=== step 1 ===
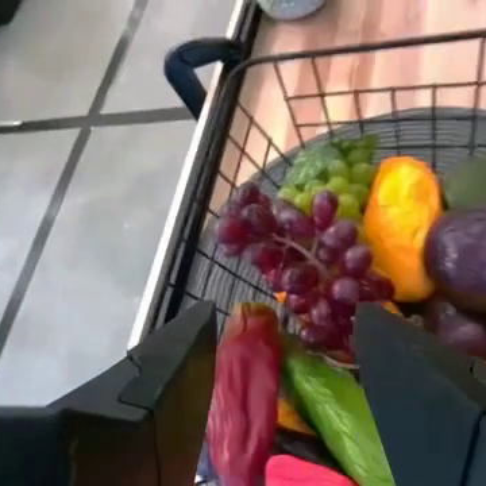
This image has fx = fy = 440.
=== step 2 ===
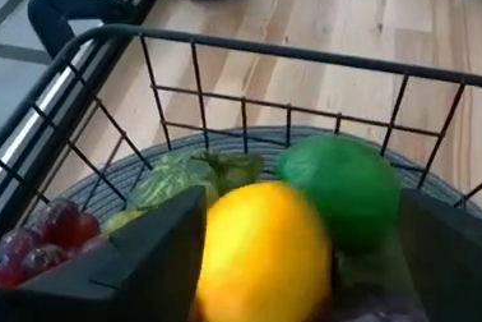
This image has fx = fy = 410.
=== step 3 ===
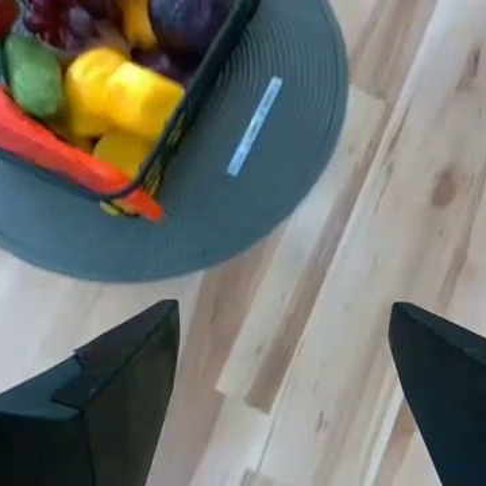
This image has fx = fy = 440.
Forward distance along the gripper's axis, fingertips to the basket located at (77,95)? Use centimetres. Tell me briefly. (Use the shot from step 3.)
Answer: 20.8 cm along the approach axis.
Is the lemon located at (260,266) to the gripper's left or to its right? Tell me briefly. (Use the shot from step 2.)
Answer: From what I can see, left.
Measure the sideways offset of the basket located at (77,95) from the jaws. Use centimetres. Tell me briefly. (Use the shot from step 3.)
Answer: Estimate: 12.8 cm to the left.
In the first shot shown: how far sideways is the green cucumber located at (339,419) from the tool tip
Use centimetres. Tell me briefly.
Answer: Estimate: 3.0 cm to the right.
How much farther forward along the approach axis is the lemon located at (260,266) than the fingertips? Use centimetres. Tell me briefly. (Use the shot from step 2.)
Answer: 2.5 cm in the pointing direction.
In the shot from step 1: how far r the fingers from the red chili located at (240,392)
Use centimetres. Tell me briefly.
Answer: Around 13.6 cm, I'd say.
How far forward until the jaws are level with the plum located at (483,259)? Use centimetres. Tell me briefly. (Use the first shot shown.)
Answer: 11.0 cm ahead.
